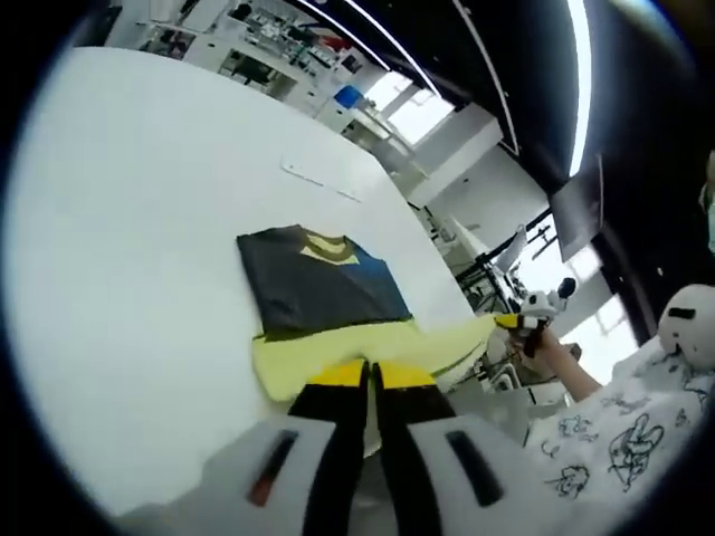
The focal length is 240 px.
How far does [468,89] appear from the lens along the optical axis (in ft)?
12.112

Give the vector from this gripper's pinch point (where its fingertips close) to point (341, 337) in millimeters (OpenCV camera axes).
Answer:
(-37, 61, 204)

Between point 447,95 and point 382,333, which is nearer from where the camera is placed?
point 382,333

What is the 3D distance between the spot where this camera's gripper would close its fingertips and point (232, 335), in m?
0.178

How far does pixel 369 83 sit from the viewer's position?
5777 mm

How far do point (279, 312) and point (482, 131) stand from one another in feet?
16.334

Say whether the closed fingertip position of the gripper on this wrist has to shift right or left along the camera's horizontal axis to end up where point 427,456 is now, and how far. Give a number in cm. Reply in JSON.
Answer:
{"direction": "right", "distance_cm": 1.7}

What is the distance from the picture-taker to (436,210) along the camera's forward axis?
5.451 meters

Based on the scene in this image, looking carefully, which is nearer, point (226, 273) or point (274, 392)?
point (274, 392)

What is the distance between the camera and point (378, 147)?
2.739m

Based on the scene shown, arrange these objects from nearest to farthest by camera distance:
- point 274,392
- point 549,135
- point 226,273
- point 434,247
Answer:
point 274,392, point 226,273, point 434,247, point 549,135

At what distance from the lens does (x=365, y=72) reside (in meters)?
5.798

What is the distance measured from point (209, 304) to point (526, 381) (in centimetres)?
197.0

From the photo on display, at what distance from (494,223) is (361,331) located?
524.2cm

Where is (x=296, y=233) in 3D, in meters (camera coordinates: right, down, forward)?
(-0.125, -0.048, 0.394)

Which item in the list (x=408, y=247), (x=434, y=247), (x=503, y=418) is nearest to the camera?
(x=503, y=418)

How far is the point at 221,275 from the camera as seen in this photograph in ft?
0.824

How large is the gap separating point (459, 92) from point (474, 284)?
4516 mm

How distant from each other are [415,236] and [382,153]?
2.223 meters

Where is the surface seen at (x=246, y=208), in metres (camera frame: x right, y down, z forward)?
(-0.204, -0.089, 0.348)

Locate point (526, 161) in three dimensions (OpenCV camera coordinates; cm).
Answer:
(361.8, -229.0, 413.7)

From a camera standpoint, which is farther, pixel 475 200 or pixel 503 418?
pixel 475 200

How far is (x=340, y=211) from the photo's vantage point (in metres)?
0.582

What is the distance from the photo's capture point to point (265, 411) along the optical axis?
19.0 cm

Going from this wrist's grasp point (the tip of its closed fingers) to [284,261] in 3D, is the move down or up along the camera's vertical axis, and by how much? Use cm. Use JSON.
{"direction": "up", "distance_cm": 5.0}

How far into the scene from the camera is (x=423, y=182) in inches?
174.98

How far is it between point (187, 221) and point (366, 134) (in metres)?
3.344
